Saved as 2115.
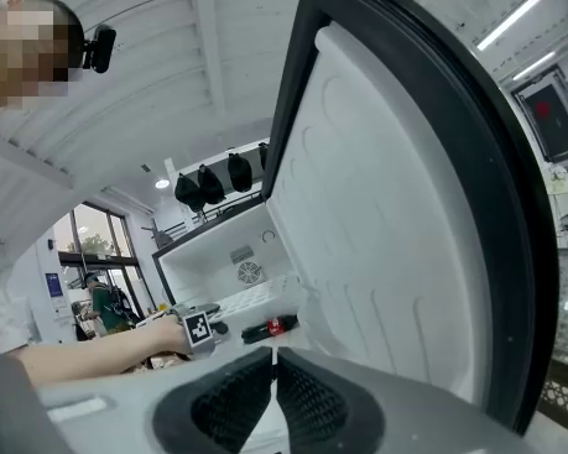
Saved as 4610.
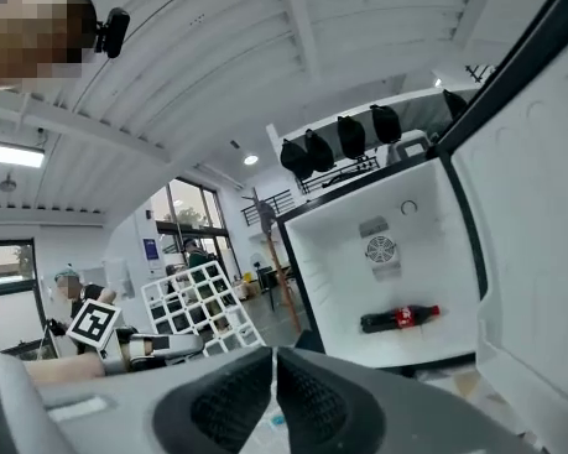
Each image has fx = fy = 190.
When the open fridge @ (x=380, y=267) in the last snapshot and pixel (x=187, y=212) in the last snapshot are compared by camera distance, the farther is pixel (x=187, y=212) in the last snapshot.
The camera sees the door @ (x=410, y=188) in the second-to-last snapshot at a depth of 110 mm.
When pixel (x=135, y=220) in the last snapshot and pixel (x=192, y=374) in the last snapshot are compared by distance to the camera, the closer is pixel (x=192, y=374) in the last snapshot.
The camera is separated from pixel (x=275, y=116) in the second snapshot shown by 2200 mm.
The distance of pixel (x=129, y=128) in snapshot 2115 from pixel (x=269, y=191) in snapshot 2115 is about 2191 mm.
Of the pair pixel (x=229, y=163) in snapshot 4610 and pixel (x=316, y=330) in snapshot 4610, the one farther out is pixel (x=229, y=163) in snapshot 4610.
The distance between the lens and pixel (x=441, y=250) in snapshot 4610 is 459 mm.
